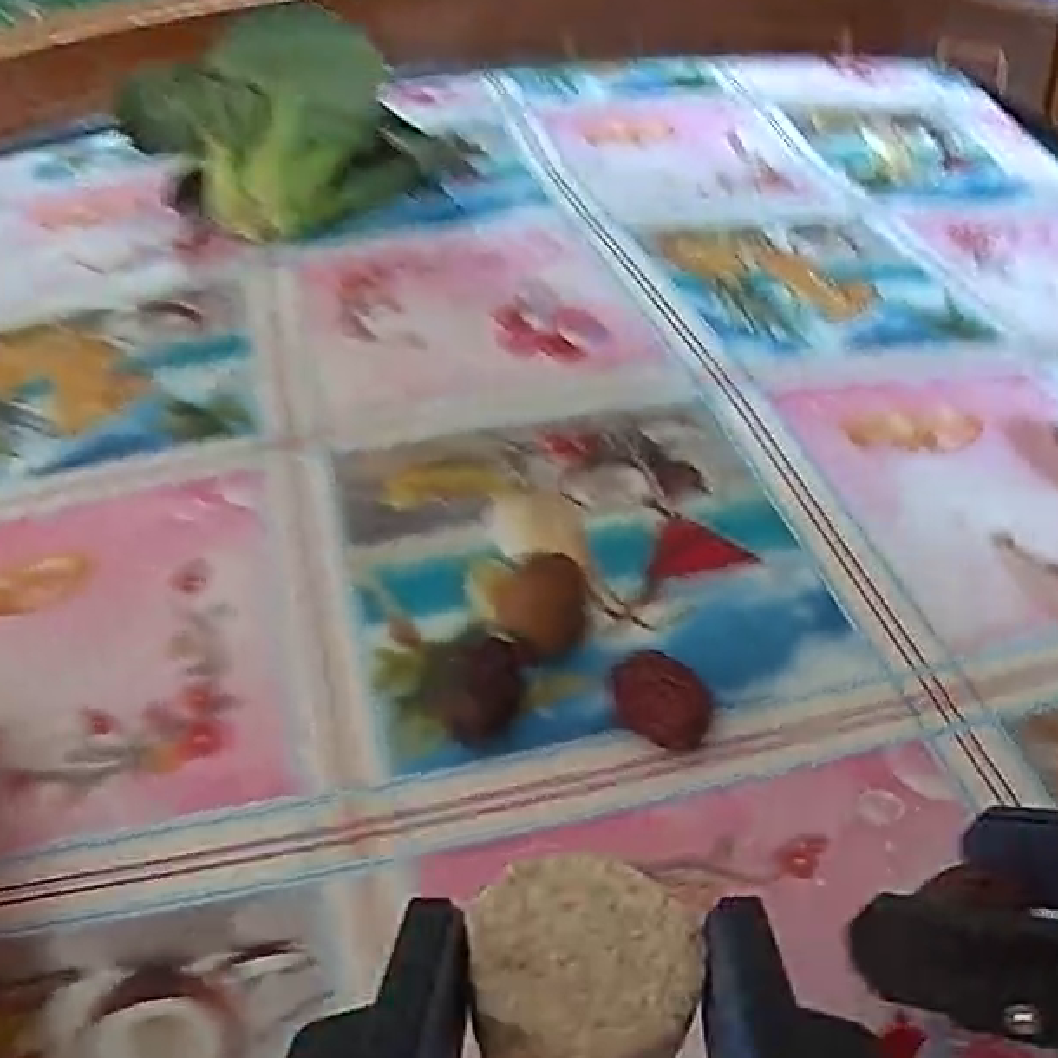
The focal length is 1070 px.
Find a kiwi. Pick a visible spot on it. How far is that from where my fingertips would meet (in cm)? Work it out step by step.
Where the fingertips would meet: pixel (575, 945), depth ≈ 13.1 cm
Kiwi: pixel (542, 600), depth ≈ 24.9 cm
Forward = object depth - fingertip depth = 24.9 - 13.1 = 11.8 cm
Right of the fingertips ≈ -0.8 cm
Down from the fingertips ≈ -5.0 cm
Straight-line distance = √(forward² + right² + down²) = √(11.8² + (-0.8)² + (-5.0)²) = 12.8 cm
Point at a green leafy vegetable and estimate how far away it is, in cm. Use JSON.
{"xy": [278, 124], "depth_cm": 40.0}
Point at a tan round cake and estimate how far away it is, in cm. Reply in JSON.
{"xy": [585, 977], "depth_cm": 10.9}
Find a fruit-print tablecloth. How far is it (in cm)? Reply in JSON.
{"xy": [174, 635], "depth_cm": 26.5}
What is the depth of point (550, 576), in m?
0.250
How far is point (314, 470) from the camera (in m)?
0.312
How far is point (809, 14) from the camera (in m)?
1.255
